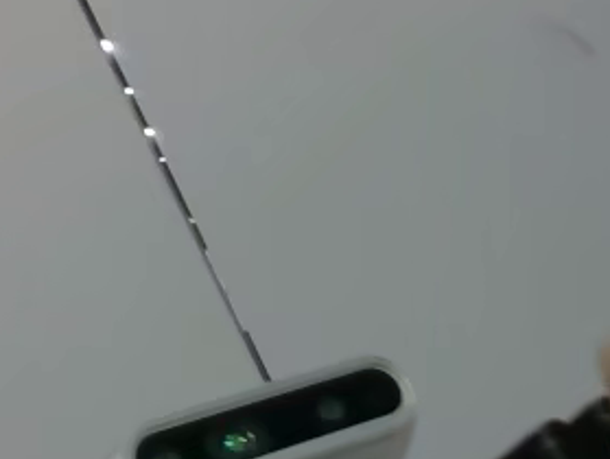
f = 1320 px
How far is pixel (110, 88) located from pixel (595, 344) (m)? 0.304 meters
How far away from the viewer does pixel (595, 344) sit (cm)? 73.6 centimeters
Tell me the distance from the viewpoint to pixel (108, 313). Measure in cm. 73.0 centimeters
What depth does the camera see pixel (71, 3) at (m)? 0.746 meters
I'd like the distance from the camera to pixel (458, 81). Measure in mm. 749 millimeters
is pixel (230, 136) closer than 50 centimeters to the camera no
